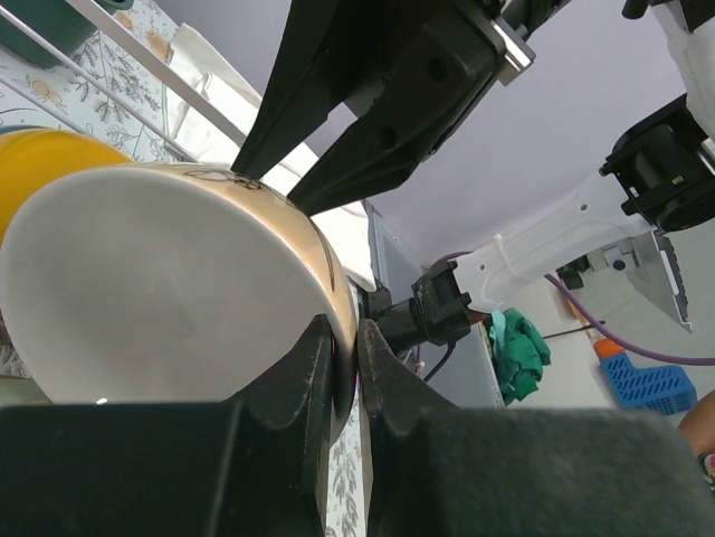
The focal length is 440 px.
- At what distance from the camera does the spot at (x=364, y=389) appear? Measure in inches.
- About 3.5 inches
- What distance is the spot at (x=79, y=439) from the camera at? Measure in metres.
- About 0.032 metres
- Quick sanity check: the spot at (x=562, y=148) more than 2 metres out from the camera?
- Nope
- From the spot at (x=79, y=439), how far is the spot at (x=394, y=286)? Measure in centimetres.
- About 71.1 centimetres
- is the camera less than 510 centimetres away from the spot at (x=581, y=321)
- Yep
